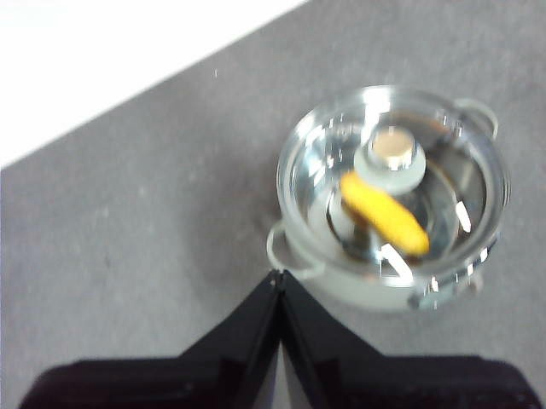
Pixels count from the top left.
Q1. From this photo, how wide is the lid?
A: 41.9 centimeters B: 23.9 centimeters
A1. B

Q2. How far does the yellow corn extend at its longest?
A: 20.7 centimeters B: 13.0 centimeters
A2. B

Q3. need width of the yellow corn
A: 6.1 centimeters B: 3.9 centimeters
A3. B

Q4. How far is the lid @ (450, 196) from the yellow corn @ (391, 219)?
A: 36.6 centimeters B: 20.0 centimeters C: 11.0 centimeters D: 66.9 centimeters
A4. C

